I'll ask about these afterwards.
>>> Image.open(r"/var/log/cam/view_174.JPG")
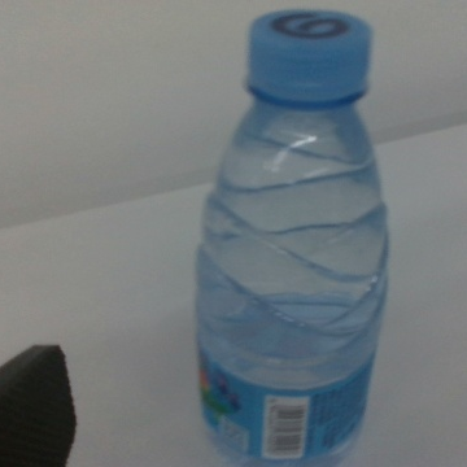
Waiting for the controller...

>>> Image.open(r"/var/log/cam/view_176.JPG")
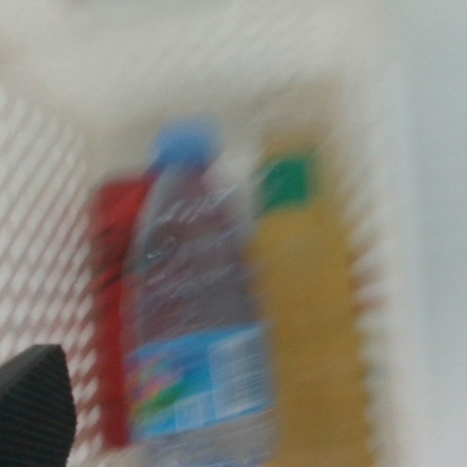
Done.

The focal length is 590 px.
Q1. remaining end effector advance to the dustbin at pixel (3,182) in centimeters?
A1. That'd be 16.1 centimetres.

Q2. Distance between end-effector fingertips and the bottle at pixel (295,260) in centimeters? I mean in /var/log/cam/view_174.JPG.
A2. About 5.8 centimetres straight-line.

